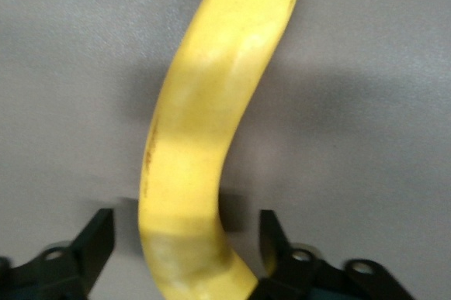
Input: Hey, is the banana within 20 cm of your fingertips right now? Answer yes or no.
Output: yes
